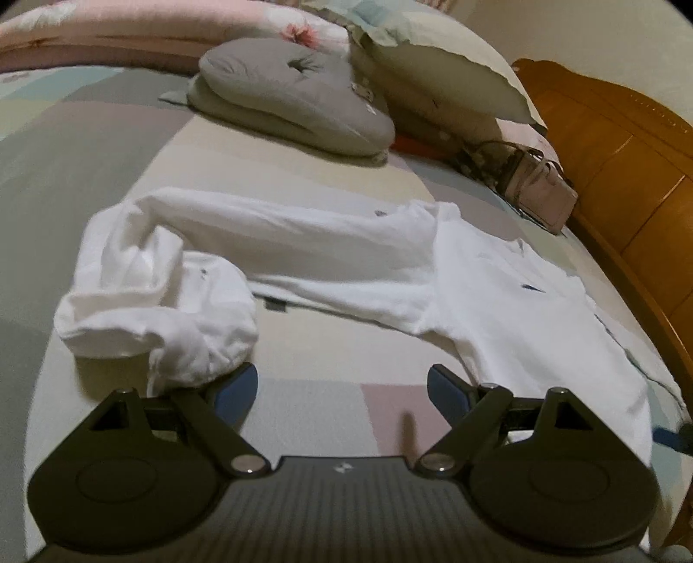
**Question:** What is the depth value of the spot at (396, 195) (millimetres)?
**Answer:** 390 mm

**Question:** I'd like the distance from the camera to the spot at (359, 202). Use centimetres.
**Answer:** 33.6 cm

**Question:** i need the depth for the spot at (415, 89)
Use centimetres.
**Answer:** 56.3 cm

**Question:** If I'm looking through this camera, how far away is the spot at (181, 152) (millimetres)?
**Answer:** 269 mm

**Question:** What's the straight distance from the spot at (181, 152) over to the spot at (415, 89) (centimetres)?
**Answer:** 50.9 cm

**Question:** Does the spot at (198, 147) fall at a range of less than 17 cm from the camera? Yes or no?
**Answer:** no

